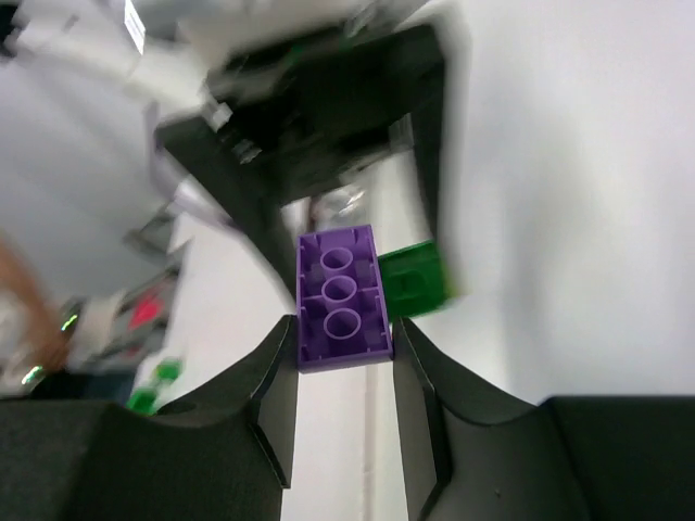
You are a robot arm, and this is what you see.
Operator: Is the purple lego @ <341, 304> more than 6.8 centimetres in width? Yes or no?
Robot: No.
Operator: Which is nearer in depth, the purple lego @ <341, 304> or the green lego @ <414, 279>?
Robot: The purple lego.
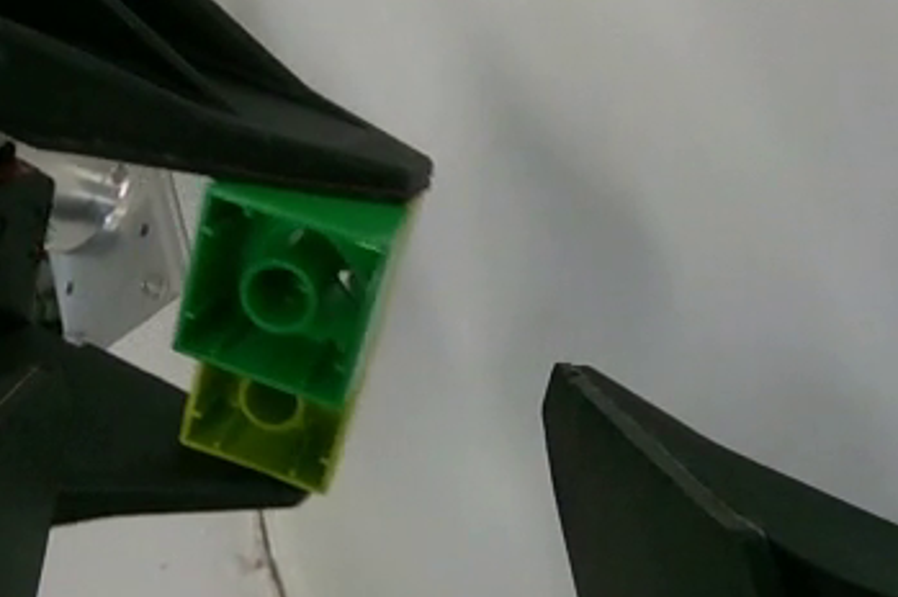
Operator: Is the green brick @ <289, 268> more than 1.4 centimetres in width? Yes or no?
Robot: Yes.
